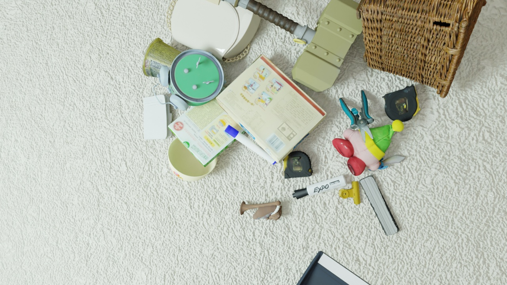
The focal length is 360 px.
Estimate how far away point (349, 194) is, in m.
0.797
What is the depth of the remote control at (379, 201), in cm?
80.6
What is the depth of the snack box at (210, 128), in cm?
87.4
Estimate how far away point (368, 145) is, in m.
0.730
